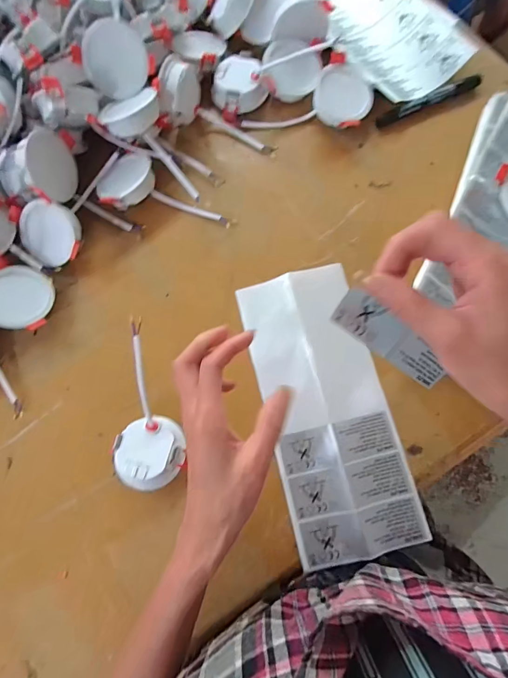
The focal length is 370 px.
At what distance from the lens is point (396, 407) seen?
386 mm

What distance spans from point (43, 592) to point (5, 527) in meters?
0.077

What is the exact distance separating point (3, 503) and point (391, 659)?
0.396 meters

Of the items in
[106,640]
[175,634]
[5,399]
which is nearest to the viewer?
[175,634]

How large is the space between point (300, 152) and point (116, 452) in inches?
16.25

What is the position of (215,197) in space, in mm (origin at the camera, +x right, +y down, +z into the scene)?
(-48, -173, 453)

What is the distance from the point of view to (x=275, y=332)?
0.408 m

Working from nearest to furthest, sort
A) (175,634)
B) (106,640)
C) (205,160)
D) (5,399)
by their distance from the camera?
(175,634) → (106,640) → (5,399) → (205,160)

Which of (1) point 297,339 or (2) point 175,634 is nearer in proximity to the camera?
(2) point 175,634

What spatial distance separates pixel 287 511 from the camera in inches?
14.53

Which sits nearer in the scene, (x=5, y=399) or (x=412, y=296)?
(x=412, y=296)

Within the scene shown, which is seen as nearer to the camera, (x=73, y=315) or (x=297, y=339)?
(x=297, y=339)

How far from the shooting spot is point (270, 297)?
0.413 meters

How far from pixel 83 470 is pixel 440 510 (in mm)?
1021

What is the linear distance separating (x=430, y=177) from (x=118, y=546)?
54.6 centimetres

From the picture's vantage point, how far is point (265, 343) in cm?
40.9

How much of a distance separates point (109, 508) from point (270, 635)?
9.22 inches

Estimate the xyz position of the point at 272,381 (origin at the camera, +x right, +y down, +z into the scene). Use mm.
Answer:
(21, 46, 403)

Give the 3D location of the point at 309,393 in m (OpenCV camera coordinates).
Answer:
(0.058, 0.057, 0.391)

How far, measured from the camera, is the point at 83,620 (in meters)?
0.370

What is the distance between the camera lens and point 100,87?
43.9 cm

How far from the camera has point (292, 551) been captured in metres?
0.360

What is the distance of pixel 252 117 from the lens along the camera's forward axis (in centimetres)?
48.6
